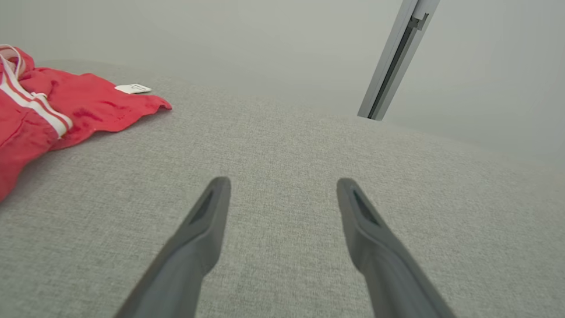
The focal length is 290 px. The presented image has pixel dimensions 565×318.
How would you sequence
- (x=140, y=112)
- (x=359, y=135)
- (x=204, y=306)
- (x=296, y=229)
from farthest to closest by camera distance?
(x=359, y=135)
(x=140, y=112)
(x=296, y=229)
(x=204, y=306)

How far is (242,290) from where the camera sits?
0.530 ft

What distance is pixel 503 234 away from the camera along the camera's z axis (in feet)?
0.792

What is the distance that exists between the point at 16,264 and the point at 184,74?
60.9 centimetres

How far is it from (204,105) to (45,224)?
0.661 feet

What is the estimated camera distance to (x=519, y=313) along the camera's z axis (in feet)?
0.589

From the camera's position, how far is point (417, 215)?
238 mm

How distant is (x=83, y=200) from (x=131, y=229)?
43 millimetres

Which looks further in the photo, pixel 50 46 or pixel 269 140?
pixel 50 46

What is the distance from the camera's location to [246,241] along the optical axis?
7.38 inches

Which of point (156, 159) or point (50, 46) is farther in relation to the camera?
point (50, 46)

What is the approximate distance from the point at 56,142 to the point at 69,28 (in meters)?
0.599

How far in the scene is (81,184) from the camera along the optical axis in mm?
202

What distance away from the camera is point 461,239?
0.225 meters

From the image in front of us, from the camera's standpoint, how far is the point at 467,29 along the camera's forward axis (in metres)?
0.600

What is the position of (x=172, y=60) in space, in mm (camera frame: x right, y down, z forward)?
(-259, -231, 681)

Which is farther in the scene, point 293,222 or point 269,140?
point 269,140

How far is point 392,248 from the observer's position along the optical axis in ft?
0.234

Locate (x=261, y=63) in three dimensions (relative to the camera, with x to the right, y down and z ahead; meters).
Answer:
(-0.048, -0.222, 0.668)

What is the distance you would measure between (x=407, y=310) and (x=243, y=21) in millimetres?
663

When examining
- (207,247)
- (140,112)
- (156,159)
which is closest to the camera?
(207,247)

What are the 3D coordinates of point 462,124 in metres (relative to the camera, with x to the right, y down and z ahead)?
(0.469, -0.089, 0.718)

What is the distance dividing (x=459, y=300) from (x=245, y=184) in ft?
0.566
